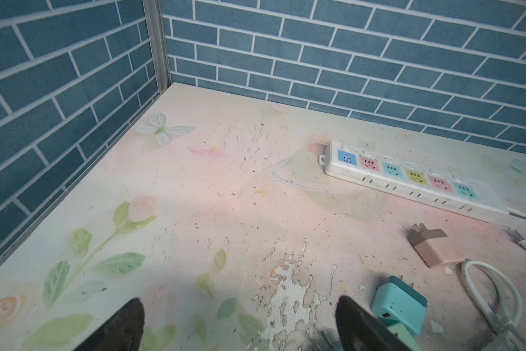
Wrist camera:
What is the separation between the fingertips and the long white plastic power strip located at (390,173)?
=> 384 mm away.
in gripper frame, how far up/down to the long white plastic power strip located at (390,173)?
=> Go 50 mm down.
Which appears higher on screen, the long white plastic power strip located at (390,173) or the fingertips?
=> In the photo, the long white plastic power strip located at (390,173) appears higher than the fingertips.
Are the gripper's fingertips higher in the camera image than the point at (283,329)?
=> Yes.
